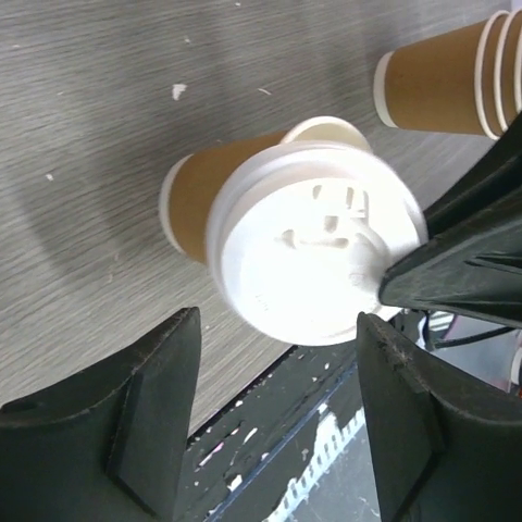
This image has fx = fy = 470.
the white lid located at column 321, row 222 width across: 7 centimeters
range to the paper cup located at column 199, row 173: 22 centimeters
